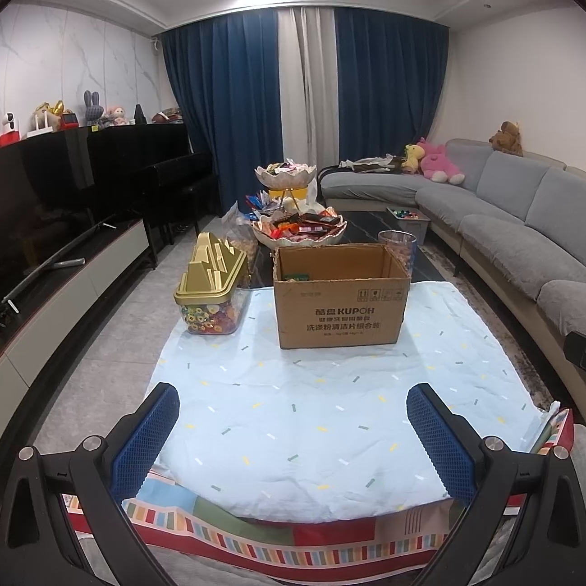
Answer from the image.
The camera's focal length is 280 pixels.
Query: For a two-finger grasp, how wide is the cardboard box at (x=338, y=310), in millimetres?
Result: Around 232 mm
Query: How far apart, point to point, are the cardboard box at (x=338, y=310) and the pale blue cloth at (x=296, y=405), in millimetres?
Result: Around 176 mm
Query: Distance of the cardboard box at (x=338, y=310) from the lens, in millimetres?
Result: Around 475 mm
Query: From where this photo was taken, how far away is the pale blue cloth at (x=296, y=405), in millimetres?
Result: Around 425 mm
